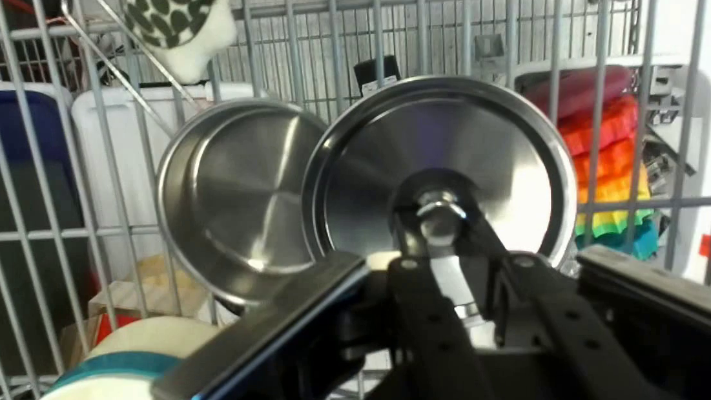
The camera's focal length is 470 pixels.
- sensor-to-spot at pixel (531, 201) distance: 17.7 centimeters
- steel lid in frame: True
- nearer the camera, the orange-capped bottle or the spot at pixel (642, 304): Not in this picture
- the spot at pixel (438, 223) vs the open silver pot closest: The spot at pixel (438, 223)
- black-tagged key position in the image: Not in view
